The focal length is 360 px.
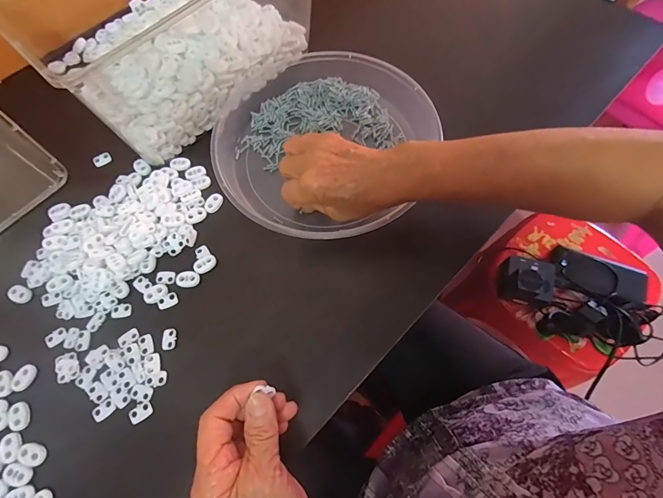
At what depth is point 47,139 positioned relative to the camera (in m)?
0.383

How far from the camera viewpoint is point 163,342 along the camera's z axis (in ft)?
1.075

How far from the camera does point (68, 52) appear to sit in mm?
485

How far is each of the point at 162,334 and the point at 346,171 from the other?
22.4 centimetres

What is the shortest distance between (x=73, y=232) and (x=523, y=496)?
44.9cm

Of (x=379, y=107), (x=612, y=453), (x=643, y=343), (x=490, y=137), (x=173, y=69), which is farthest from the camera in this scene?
(x=643, y=343)

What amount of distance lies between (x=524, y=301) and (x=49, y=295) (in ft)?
2.250

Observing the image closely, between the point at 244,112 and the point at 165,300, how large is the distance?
23.5cm

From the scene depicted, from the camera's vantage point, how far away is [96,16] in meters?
0.523

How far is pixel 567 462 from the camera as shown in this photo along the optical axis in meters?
0.223

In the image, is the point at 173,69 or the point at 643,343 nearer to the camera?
the point at 173,69

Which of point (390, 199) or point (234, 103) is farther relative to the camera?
point (234, 103)

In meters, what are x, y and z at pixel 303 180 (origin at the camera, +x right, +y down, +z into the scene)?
(-0.024, -0.057, 0.300)

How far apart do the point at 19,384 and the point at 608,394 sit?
807 mm

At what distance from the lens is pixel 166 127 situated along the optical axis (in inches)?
14.87

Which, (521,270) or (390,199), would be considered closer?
(390,199)

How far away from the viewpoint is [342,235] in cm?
34.3

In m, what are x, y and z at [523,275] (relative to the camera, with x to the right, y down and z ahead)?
(0.326, 0.045, 0.610)

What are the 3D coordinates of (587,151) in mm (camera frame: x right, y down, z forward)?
(179, -68, 251)

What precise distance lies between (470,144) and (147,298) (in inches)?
12.53

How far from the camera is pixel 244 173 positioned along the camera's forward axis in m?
0.401

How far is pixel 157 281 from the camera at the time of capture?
35.2 cm

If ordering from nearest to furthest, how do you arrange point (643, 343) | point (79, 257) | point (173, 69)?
point (79, 257) → point (173, 69) → point (643, 343)
